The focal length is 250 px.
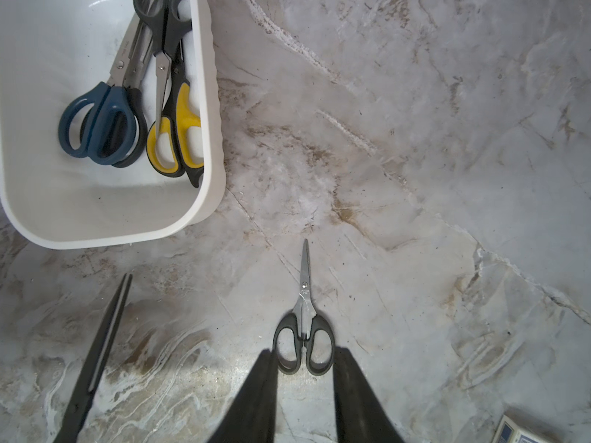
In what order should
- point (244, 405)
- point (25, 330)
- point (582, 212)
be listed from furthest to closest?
1. point (25, 330)
2. point (582, 212)
3. point (244, 405)

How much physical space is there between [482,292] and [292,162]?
217mm

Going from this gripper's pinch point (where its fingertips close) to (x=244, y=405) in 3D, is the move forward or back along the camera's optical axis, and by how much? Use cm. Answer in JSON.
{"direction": "back", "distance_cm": 2.8}

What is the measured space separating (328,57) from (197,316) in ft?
0.895

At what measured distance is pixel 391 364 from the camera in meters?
0.235

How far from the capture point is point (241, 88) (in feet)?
0.829

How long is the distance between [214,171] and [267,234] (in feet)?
0.265

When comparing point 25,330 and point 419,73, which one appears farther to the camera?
point 25,330

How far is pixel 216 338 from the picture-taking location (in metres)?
0.249

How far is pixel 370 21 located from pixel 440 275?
242 mm

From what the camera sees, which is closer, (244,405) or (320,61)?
(244,405)

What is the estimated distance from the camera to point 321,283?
24.2cm

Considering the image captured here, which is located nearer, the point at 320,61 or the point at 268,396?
the point at 268,396

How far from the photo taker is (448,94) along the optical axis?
23.4 centimetres

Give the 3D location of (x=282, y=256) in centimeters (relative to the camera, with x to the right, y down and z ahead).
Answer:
(-1.2, 3.2, 24.6)

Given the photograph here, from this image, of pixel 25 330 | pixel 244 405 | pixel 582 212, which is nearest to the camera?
pixel 244 405

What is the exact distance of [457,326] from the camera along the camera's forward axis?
0.230 metres

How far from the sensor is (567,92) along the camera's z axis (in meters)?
0.224

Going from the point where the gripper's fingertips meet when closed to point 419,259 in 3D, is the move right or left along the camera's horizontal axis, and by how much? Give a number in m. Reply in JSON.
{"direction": "right", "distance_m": 0.114}

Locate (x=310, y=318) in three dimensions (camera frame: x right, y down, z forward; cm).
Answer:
(1.5, 8.6, 23.9)

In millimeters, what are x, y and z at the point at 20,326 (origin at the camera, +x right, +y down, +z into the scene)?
(-281, 100, 269)

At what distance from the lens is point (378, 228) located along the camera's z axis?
23.8 cm

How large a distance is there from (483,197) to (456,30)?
0.154 metres

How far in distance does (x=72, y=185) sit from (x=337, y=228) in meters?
0.260

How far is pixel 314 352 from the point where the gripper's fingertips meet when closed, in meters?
0.160

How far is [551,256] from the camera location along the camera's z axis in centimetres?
22.4

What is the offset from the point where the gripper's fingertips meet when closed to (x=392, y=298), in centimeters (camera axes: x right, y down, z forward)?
(8.9, 1.9, 14.1)
